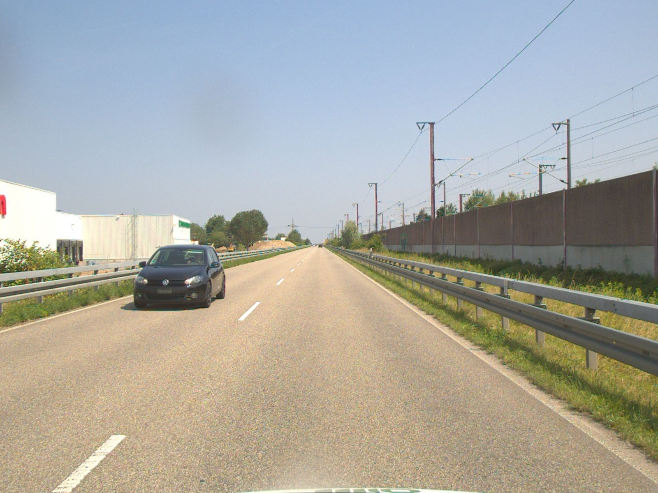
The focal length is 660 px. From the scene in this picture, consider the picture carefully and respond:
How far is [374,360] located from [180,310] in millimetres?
7397

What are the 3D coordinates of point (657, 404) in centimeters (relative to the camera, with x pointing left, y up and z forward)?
(-317, -146, 641)

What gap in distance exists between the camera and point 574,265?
26.7 meters

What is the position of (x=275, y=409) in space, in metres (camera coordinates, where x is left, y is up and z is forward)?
(0.51, -1.48, 6.33)

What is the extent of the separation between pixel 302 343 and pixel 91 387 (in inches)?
150

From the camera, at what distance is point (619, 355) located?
22.5ft

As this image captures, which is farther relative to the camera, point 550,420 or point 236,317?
point 236,317

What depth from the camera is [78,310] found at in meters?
15.3

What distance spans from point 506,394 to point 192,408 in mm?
3218

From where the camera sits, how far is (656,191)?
20.0 meters

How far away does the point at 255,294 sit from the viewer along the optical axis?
64.3 feet

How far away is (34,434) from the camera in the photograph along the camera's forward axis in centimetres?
534

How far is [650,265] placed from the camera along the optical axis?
20536mm

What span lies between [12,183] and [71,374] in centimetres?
5655

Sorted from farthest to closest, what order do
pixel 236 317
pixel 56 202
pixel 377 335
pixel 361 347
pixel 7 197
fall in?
pixel 56 202 → pixel 7 197 → pixel 236 317 → pixel 377 335 → pixel 361 347

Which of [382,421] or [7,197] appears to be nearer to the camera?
[382,421]

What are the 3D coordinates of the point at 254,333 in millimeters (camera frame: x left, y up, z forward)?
(1279, -1418, 11373)

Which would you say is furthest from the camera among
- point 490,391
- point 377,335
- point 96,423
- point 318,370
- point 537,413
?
point 377,335

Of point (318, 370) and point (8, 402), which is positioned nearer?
point (8, 402)

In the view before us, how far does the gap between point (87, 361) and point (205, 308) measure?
7.17 metres

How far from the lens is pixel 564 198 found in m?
27.6

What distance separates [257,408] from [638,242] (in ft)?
60.6

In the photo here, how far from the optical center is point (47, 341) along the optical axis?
10.4 m
